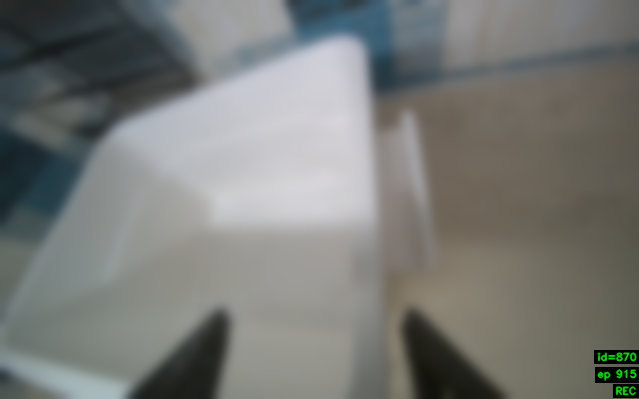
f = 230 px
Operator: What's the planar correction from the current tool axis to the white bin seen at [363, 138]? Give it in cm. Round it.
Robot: 3 centimeters right and 6 centimeters up
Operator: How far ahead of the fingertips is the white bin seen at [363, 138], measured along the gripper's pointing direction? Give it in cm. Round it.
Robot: 7 centimeters
